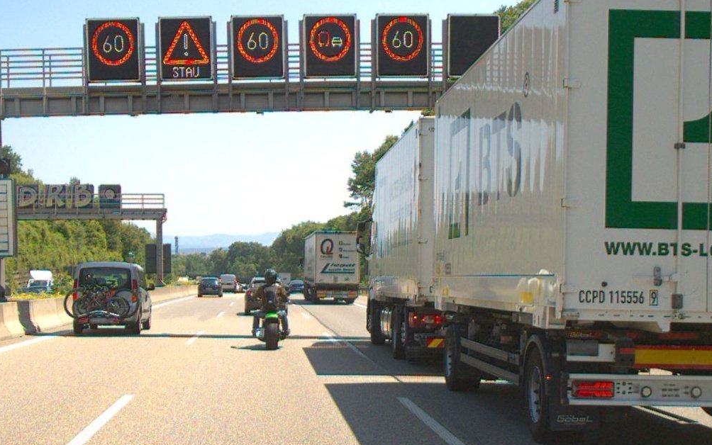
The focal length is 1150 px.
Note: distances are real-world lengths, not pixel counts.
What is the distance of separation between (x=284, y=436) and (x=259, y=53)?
20338 mm

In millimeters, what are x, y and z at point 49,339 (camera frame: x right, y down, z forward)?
(-7461, 2717, 27497)

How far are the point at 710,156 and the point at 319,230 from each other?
2184 inches

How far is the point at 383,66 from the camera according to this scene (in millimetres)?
30630

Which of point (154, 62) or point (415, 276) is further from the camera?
point (154, 62)

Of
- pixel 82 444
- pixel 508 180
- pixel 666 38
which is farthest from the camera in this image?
pixel 508 180

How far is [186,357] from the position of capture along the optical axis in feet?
71.4

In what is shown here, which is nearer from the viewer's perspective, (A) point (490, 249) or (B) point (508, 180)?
(B) point (508, 180)

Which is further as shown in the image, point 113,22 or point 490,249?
point 113,22

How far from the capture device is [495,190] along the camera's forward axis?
13.0m

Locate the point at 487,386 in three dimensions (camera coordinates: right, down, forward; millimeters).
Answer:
(1711, 2035, 14956)

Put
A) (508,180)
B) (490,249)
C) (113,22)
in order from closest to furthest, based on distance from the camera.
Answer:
(508,180), (490,249), (113,22)

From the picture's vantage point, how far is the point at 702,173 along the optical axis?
9.35 metres

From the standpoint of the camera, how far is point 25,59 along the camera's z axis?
3098 cm

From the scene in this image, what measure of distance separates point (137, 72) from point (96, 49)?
52.9 inches

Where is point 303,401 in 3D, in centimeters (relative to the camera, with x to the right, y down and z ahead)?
(-65, 213, 1419)

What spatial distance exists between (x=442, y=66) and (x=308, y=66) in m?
3.65

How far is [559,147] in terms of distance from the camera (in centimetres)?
1024

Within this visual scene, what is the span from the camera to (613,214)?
927cm

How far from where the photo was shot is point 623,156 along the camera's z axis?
928 cm

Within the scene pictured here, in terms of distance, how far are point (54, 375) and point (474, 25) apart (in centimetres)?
1696

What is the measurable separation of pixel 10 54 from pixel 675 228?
23872 millimetres

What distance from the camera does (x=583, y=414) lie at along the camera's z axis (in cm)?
954
